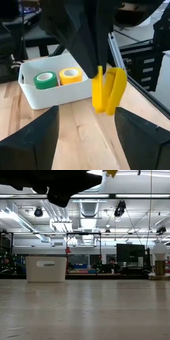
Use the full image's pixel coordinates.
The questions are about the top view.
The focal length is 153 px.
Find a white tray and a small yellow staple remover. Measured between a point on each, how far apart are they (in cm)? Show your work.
White tray: pixel (58, 94), depth ≈ 37.0 cm
Small yellow staple remover: pixel (108, 89), depth ≈ 13.4 cm
Offset across the image ≈ 7.0 cm
Depth offset = 37.0 − 13.4 = 23.6 cm
Total distance = √(offset across the image² + depth offset²) = √(7.0² + 23.6²) = 24.6 cm
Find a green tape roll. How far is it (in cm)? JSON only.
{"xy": [45, 79], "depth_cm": 41.3}
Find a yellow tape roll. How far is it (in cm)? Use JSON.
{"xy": [70, 74], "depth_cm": 42.4}
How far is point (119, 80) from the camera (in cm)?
13.2
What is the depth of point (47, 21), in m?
0.147
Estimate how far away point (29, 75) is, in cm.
44.3
